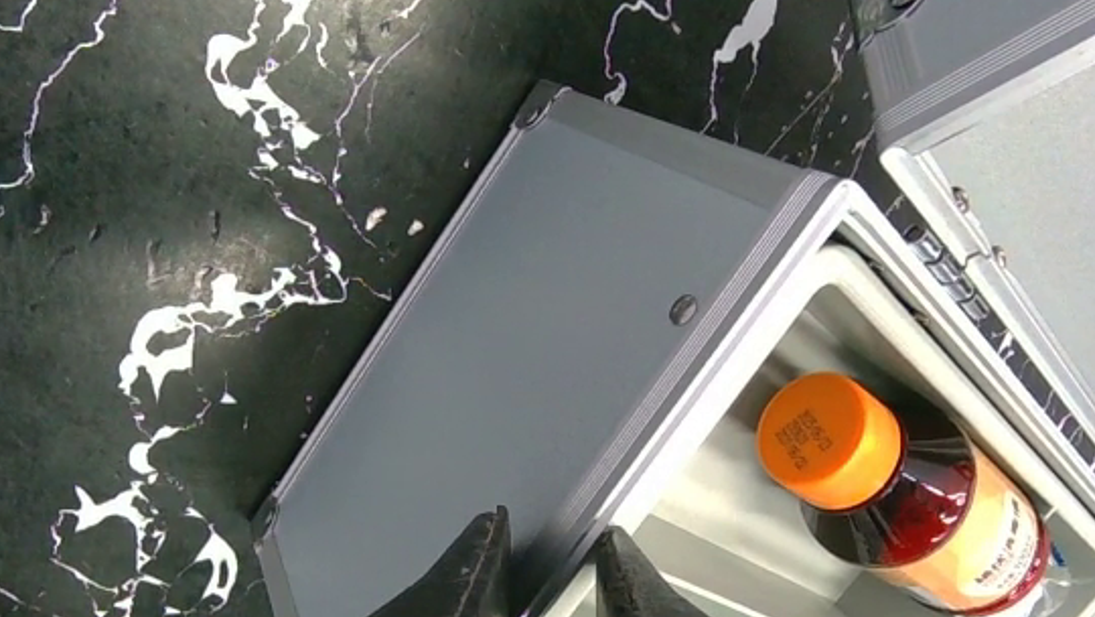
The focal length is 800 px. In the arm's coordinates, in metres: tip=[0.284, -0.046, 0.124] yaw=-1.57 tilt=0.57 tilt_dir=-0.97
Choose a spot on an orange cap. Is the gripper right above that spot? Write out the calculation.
Orange cap: pixel (830, 443)
Where the gripper would land: (520, 490)
Gap right in the image ≈ 0.067 m
Gap up in the image ≈ 0.001 m
Image right, in the arm's axes = (cos(yaw), sin(yaw)) = (cos(-1.57), sin(-1.57)) = (0.001, -1.000)
Image up, in the arm's axes = (-sin(yaw), cos(yaw)) = (1.000, 0.001)
Move = gap right · image right + gap up · image up = 0.067 · (0.001, -1.000) + 0.001 · (1.000, 0.001) = (0.001, -0.067) m
Goal = tip + move = (0.284, -0.046) + (0.001, -0.067) = (0.285, -0.113) m
Length of the move = √(0.001² + (-0.067)²) = 0.067 m
Lined up (within 0.02 m)? 0.067 ≥ 0.02, so no
